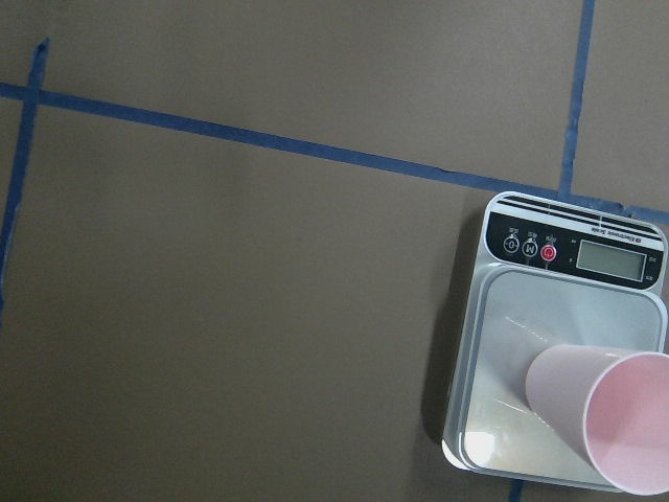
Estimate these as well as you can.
### Q: distance between pixel <529, 378> and pixel <660, 471>? [millimetres]
About 87 mm.

### I'd like the distance from the camera to pixel <52, 306>. [millimetres]
About 344 mm.

### Work out which of pixel <296, 236> and pixel <660, 471> is closer to the camera.
Pixel <660, 471>.

### Please determine how far apart pixel <118, 204> and pixel <323, 86> are. [millimetres]
About 173 mm.

### Kindly provide the distance between pixel <534, 192> and pixel <296, 236>. [millimetres]
About 190 mm.

### Guess how far pixel <529, 378> is from the lens. [millimetres]
About 334 mm.

### What's the camera's distance to pixel <534, 192>? [millimetres]
About 382 mm.

### How far does pixel <323, 86> lie from the point of view of this shot? [millimetres]
About 365 mm.

